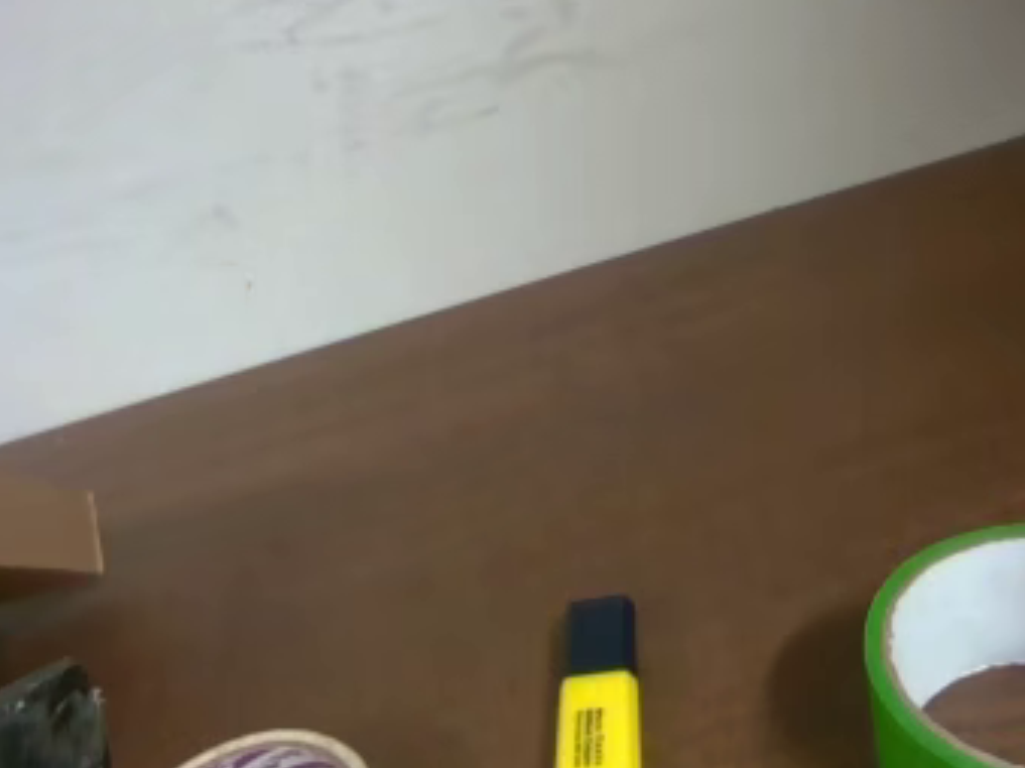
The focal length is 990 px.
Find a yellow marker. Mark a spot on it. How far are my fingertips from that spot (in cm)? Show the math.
Where the fingertips would meet: pixel (584, 714), depth ≈ 9.5 cm
Yellow marker: pixel (600, 724), depth ≈ 29.2 cm
Ahead = object depth - fingertip depth = 29.2 - 9.5 = 19.7 cm
Right of the fingertips ≈ 0.4 cm
Down from the fingertips ≈ 7.5 cm
Distance = sqrt(ahead^2 + right^2 + down^2) = sqrt(19.7^2 + 0.4^2 + 7.5^2) = 21.1 cm
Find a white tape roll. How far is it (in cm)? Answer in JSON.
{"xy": [276, 766], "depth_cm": 30.6}
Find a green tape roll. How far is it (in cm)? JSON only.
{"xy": [1014, 594], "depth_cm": 27.9}
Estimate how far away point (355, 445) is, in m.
0.51
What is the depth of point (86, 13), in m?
0.52
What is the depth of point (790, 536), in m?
0.37
